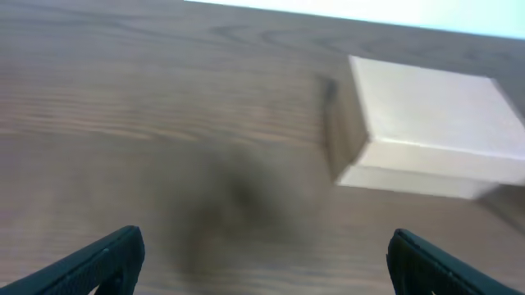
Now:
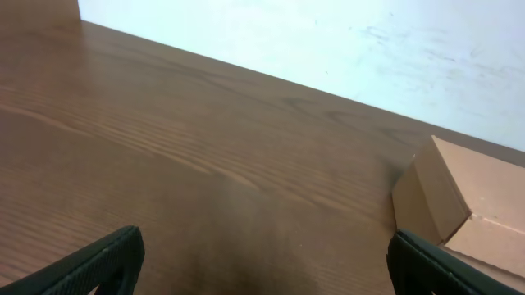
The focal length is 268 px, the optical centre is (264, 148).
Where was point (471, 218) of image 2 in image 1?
[368, 140]
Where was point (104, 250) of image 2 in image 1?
on the gripper
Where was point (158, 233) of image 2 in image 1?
[119, 209]
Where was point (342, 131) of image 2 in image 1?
[278, 54]
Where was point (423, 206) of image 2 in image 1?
[345, 128]
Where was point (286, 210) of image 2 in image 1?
[230, 155]
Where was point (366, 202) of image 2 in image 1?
[303, 127]
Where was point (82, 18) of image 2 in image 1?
out of view
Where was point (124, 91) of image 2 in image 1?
[34, 68]
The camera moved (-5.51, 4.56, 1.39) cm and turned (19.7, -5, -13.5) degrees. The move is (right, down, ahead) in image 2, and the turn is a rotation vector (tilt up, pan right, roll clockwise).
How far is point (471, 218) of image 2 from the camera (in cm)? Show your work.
Match in image 1: (368, 140)
Lens distortion: small
Corrected for the turn = (368, 140) rotated by (-19.7, 5, 13.5) degrees = (392, 267)
Shift in x = 392 - 471 = -79 px
Pixels from centre = 392 - 264 = 128 px
Depth = (focal length * move right - pixels from centre * move ahead) / shift = (268 * (-5.51) - 128 * 1.39) / (-79) = (-1476.68 - 177.92) / (-79) = -1654.6 / (-79) = 20.9 cm
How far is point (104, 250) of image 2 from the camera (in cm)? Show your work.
Match in image 1: it moves with the camera, so can't triangulate
Depth: about 7.4 cm
